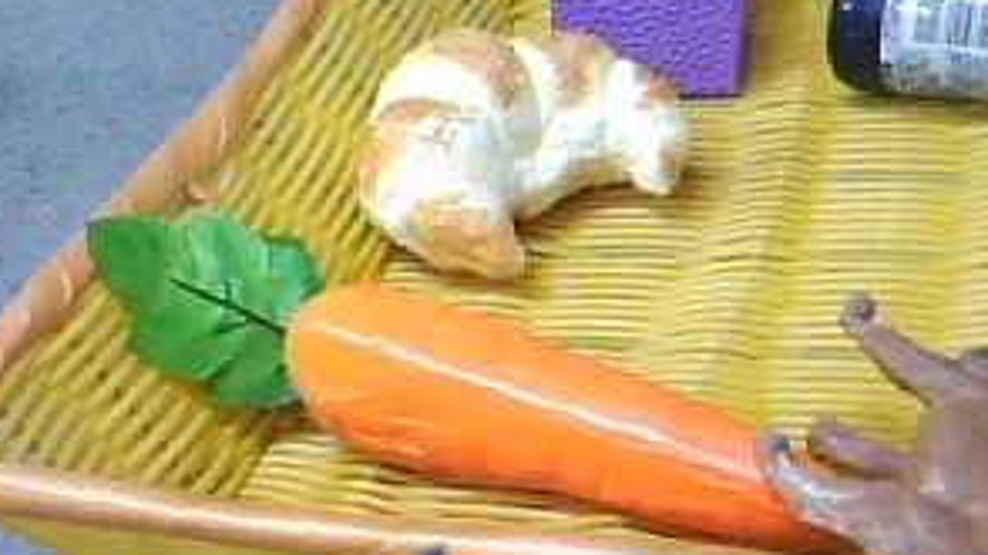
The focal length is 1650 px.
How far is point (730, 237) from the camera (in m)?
0.470
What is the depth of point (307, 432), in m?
0.414
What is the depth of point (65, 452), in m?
0.360
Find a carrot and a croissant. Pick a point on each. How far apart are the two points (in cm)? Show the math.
Carrot: pixel (435, 385), depth ≈ 37.4 cm
Croissant: pixel (495, 129), depth ≈ 46.7 cm
Gap in the image plane ≈ 7.0 cm
Depth gap = 46.7 − 37.4 = 9.3 cm
Straight-line distance = √(gap in the image plane² + depth gap²) = √(7.0² + 9.3²) = 11.6 cm
